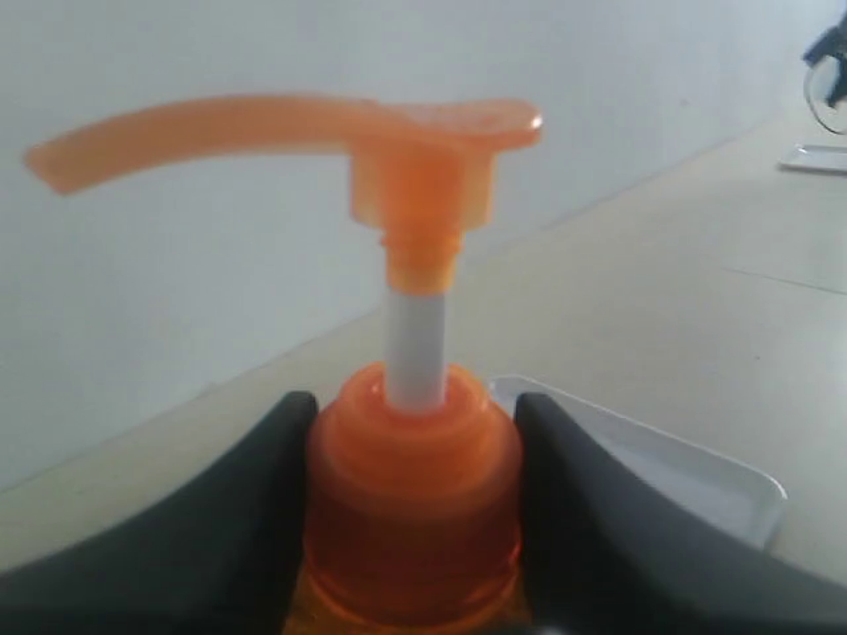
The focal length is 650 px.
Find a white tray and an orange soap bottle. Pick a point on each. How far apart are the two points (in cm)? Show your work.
White tray: at (728, 492), depth: about 47.1 cm
Orange soap bottle: at (413, 535), depth: about 9.9 cm
Gap in the image plane: about 24.7 cm
Depth gap = 47.1 - 9.9 = 37.2 cm
Straight-line distance = sqrt(gap in the image plane^2 + depth gap^2) = sqrt(24.7^2 + 37.2^2) = 44.7 cm
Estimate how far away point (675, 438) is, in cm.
52.8
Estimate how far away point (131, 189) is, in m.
0.55
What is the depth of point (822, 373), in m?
0.59
